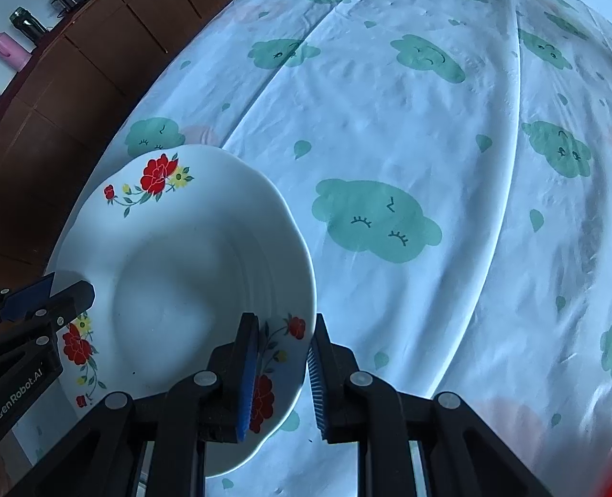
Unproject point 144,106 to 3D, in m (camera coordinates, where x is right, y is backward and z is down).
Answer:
(-0.147, -0.220, -0.133)

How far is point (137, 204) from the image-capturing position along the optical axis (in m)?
0.152

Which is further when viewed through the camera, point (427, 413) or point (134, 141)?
point (134, 141)

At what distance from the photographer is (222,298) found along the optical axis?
0.140 m

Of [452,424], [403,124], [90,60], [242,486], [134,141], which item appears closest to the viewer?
[452,424]

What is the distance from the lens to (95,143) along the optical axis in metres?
1.322

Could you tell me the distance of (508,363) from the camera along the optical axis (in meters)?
0.117

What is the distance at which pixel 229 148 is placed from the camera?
0.603ft

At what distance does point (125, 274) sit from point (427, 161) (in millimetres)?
193

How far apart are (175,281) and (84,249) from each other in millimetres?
71

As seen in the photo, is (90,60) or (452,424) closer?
(452,424)

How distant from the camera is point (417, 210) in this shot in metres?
0.149

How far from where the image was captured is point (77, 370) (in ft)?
0.417

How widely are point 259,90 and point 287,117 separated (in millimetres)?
41

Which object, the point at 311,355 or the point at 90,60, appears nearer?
the point at 311,355

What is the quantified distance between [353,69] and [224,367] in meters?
0.205

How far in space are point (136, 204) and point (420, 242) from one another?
161mm

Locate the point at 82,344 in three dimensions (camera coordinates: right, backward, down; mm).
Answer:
(-136, -136, 60)

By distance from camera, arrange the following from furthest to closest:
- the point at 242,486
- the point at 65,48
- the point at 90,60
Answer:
the point at 90,60, the point at 65,48, the point at 242,486

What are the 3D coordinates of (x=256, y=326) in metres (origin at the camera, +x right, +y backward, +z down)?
(-0.019, -0.109, 0.030)

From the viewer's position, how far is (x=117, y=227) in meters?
0.153

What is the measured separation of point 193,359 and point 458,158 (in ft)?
0.606

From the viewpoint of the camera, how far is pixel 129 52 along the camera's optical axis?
121.2 cm
